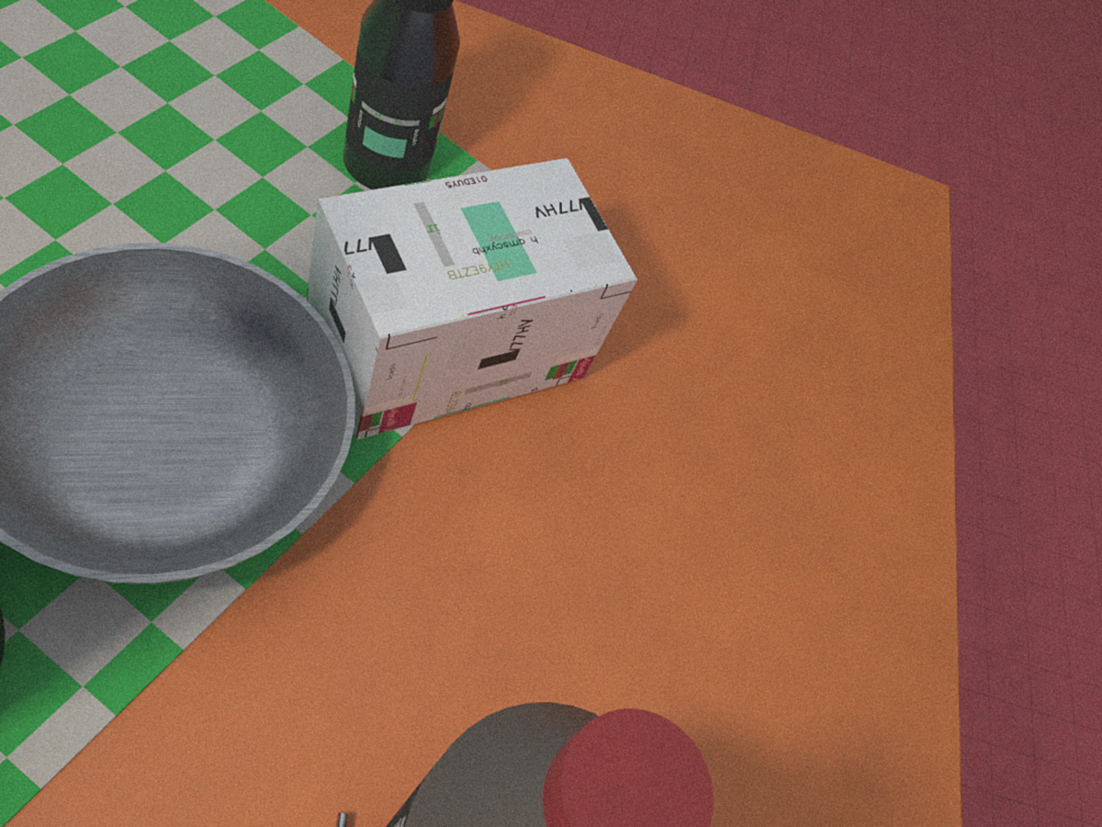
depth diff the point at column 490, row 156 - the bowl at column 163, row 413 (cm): 12.9
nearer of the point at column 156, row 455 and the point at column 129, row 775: point at column 129, row 775
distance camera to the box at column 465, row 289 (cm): 39.0
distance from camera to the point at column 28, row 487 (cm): 37.6
